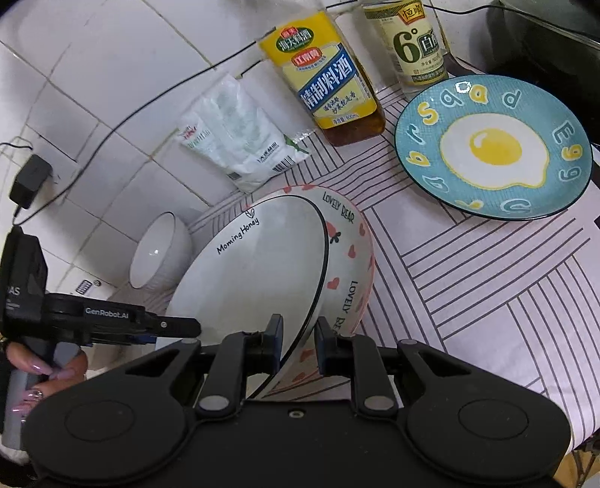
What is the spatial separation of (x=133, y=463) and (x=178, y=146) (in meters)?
0.38

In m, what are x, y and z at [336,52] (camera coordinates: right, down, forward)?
(0.038, -0.195, 0.207)

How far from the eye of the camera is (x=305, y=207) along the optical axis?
0.20 m

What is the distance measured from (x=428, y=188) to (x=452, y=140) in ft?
0.30

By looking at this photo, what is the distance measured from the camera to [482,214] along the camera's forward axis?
0.17 m

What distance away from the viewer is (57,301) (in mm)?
142

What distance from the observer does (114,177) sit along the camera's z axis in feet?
1.10

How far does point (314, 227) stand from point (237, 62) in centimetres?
24.1

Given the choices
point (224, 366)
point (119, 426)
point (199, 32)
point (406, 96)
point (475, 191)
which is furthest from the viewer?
point (406, 96)

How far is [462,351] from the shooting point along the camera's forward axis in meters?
0.16

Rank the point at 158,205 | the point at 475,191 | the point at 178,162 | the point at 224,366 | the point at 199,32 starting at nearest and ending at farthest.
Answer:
1. the point at 224,366
2. the point at 475,191
3. the point at 199,32
4. the point at 178,162
5. the point at 158,205

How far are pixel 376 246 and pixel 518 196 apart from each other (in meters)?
0.14

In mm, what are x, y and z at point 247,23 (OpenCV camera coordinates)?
(-55, -270, 228)

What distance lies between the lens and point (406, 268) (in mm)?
214

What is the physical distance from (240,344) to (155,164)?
0.35 meters

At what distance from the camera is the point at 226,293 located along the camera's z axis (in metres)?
0.24

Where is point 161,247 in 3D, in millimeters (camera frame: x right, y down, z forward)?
(-203, -19, 390)

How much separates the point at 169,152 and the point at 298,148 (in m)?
0.18

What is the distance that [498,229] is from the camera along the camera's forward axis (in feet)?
0.59

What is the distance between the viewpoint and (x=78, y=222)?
1.200 feet

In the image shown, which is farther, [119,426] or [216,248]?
[216,248]

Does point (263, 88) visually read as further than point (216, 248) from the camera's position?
Yes

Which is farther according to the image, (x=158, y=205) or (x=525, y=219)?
(x=158, y=205)
